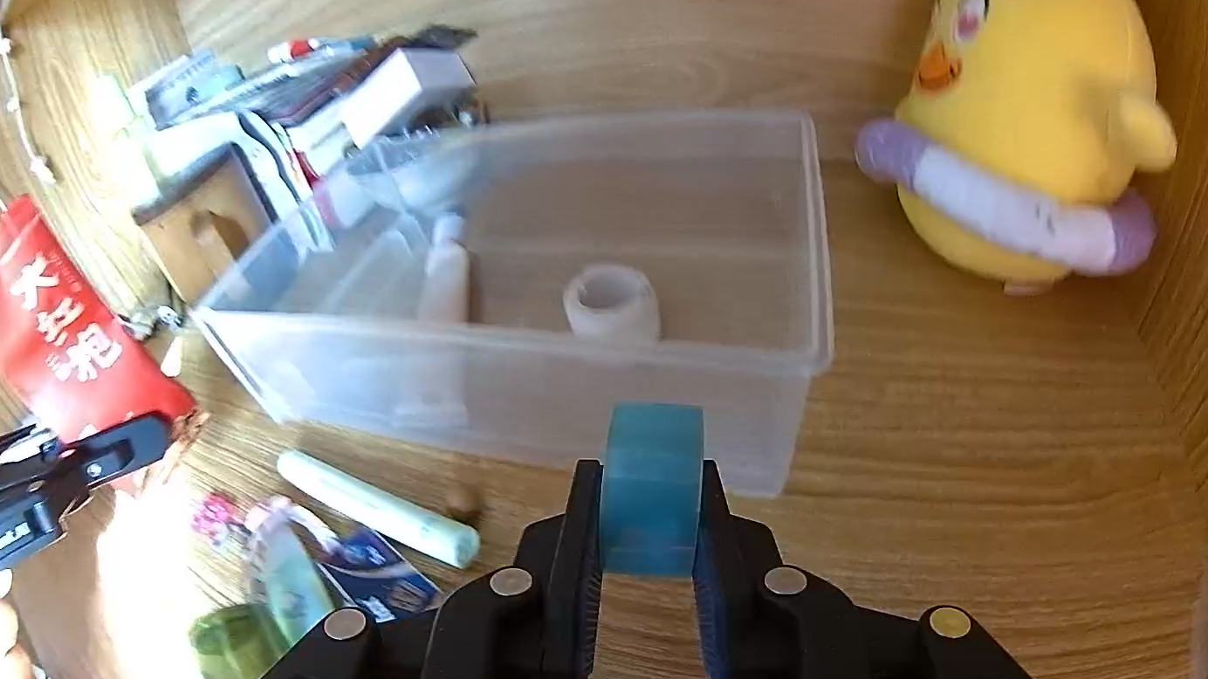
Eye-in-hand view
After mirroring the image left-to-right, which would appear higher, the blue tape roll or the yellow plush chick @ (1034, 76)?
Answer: The yellow plush chick.
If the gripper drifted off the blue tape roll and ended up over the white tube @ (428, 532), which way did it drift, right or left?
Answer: Left.
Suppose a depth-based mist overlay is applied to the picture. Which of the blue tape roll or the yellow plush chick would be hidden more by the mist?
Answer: The yellow plush chick.
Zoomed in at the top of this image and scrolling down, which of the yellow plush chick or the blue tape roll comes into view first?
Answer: The yellow plush chick.
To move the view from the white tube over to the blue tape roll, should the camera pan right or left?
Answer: Right.
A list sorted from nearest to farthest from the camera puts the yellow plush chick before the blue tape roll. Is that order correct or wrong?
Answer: Wrong.
